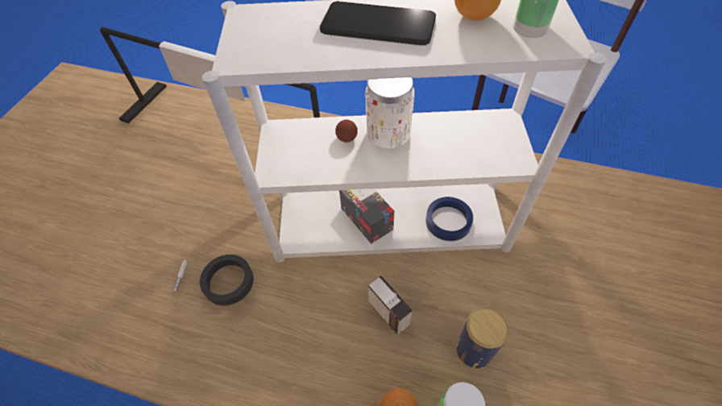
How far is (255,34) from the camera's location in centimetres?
58.5

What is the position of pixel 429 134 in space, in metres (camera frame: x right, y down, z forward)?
(0.121, -0.121, 0.779)

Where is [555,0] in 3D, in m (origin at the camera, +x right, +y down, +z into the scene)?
(0.232, -0.242, 0.525)

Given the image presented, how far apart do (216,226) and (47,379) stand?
3.672 feet

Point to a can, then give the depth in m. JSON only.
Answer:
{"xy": [482, 337], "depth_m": 0.689}

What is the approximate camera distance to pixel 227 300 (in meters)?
0.844

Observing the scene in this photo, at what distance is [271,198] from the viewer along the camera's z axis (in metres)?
1.010

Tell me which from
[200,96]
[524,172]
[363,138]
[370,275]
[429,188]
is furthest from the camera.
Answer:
[200,96]

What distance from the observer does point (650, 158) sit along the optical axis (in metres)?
2.035

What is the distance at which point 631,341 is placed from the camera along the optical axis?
0.799 meters

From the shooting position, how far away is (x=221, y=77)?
540mm

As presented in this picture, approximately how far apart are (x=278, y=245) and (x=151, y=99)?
65.4cm

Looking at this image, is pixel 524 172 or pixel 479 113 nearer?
pixel 524 172

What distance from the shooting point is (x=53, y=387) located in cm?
152.4

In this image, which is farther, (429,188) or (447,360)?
(429,188)

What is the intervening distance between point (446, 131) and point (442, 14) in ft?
0.749

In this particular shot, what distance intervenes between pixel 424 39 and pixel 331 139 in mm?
277

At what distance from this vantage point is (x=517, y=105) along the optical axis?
2.605ft

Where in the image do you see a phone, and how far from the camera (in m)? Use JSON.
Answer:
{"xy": [379, 22], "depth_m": 0.577}
